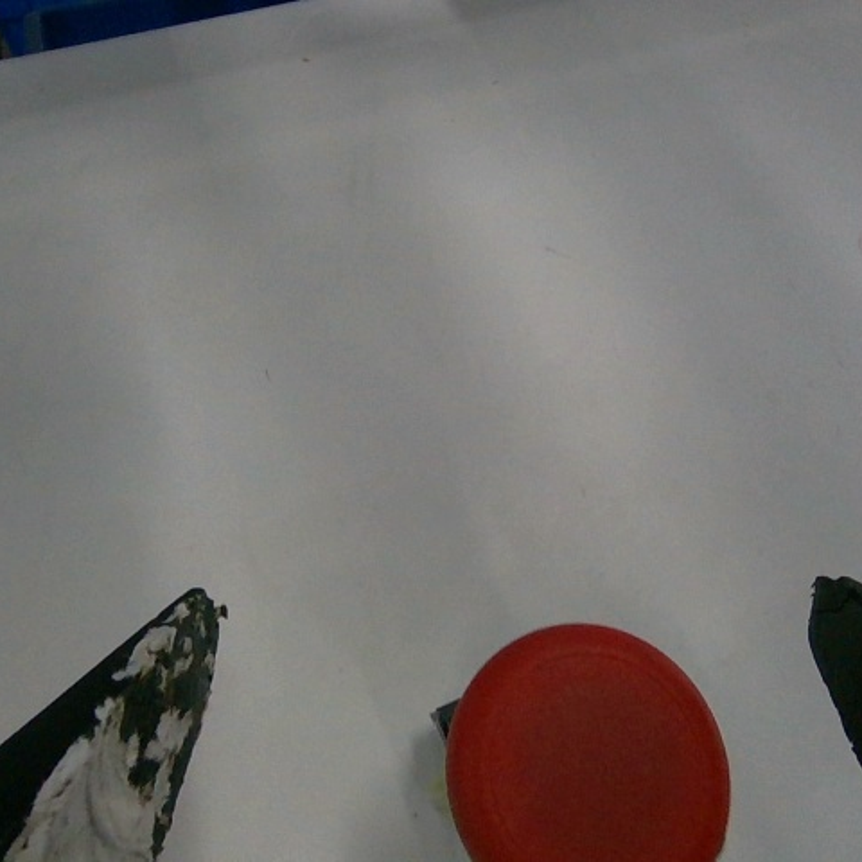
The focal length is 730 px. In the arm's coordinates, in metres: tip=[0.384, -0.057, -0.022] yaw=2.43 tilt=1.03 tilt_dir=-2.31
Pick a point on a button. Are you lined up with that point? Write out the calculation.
Button: pixel (586, 747)
Spot straight below the gripper: (520, 616)
Error right in the image ≈ 0.007 m
Error up in the image ≈ -0.018 m
Image right, in the arm's axes = (cos(yaw), sin(yaw)) = (cos(2.43), sin(2.43)) = (-0.757, 0.653)
Image up, in the arm's axes = (-sin(yaw), cos(yaw)) = (-0.653, -0.757)
Move = error right × image right + error up × image up = 0.007 × (-0.757, 0.653) + (-0.018) × (-0.653, -0.757) = (0.006, 0.018) m
New position = tip + move = (0.384, -0.057) + (0.006, 0.018) = (0.390, -0.039) m
Distance to move = √(0.006² + 0.018²) = 0.019 m
Lined up (within 0.02 m)? 0.019 < 0.02, so yes
